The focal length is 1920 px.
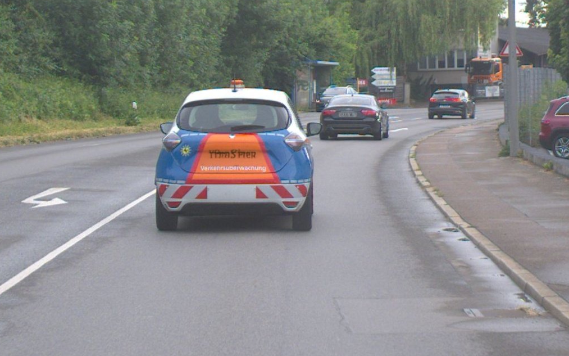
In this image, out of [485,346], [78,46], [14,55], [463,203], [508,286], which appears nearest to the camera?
[485,346]

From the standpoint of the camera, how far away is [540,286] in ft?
48.8

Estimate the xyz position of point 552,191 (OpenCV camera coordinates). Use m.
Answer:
(3.64, 0.18, 26.20)

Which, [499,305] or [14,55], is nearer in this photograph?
[499,305]

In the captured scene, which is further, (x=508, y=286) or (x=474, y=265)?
(x=474, y=265)

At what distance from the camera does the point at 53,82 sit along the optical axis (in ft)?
208

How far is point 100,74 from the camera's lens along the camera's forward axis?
7132 centimetres

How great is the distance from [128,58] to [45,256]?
180ft

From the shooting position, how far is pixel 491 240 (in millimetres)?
18694

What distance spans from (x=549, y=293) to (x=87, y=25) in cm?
5736

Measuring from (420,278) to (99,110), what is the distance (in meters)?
51.6

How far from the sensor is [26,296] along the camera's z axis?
13780 millimetres

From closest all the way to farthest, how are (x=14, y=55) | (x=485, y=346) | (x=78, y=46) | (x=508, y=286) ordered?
(x=485, y=346)
(x=508, y=286)
(x=14, y=55)
(x=78, y=46)

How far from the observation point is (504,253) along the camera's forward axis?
58.0 ft

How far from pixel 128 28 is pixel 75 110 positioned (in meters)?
8.28

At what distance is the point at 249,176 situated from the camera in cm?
1990

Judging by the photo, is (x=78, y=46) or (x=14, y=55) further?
(x=78, y=46)

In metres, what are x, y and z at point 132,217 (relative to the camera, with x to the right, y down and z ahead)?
(-1.75, 0.45, 22.16)

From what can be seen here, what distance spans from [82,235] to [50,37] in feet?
154

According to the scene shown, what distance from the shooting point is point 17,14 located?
206 feet

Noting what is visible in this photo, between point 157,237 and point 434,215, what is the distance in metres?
4.76

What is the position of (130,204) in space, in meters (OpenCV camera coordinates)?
(-1.94, 0.33, 24.22)

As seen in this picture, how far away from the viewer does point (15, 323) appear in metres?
12.3
